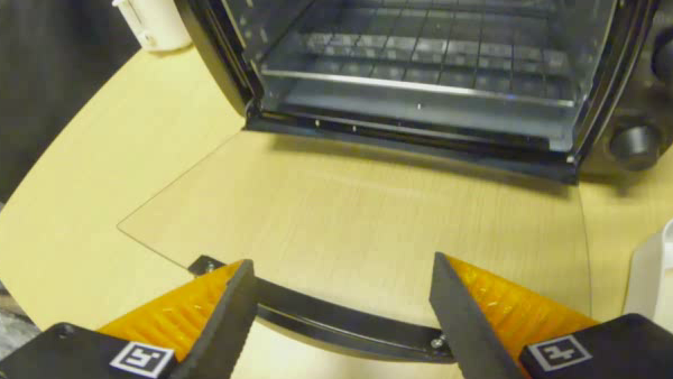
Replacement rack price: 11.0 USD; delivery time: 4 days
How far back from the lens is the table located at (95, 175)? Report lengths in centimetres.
37.2 centimetres.
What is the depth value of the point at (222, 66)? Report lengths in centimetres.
25.7 centimetres.
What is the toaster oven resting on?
The toaster oven is on a light wood-coloured table.
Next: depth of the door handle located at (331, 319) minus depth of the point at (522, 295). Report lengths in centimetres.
8.2 centimetres.
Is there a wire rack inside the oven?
Yes, there is.
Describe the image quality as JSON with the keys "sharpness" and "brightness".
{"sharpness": "slightly soft", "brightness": "bright"}
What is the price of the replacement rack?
11.0 USD
